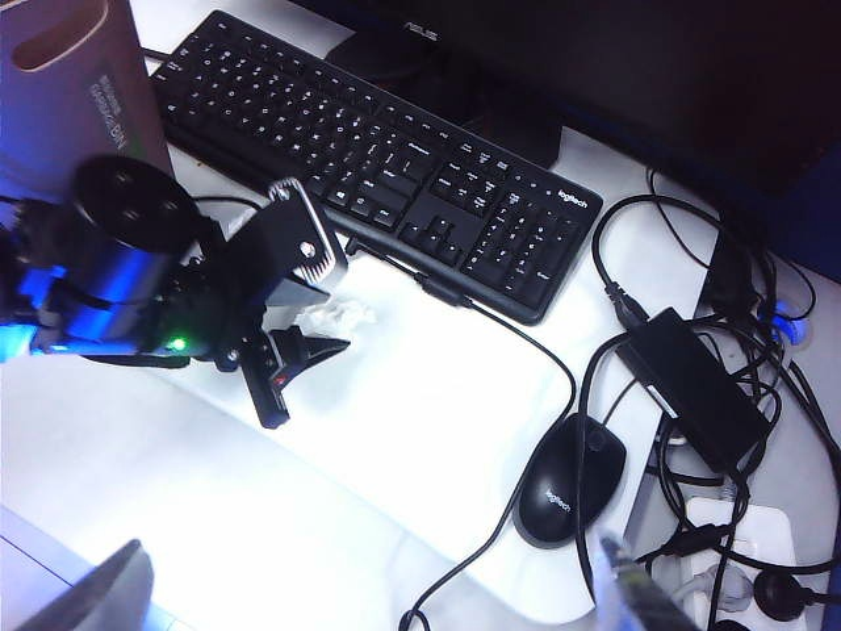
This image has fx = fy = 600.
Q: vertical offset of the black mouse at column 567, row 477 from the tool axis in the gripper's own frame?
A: Down 9.7 in.
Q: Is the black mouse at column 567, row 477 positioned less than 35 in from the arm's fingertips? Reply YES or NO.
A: YES.
